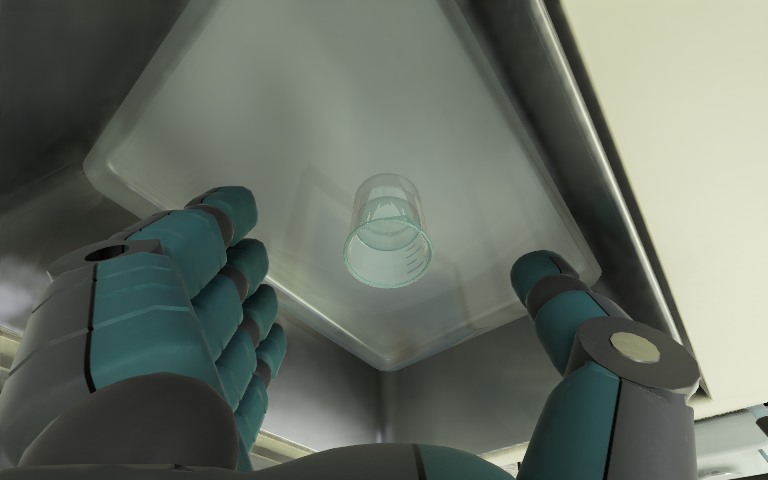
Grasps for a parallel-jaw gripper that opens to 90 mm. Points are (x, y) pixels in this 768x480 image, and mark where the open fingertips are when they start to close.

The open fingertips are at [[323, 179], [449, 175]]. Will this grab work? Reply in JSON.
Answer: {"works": false, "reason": "slips"}

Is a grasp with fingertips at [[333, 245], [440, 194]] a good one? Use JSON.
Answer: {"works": true}

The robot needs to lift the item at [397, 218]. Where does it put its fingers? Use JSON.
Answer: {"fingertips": [[331, 228], [443, 226]]}

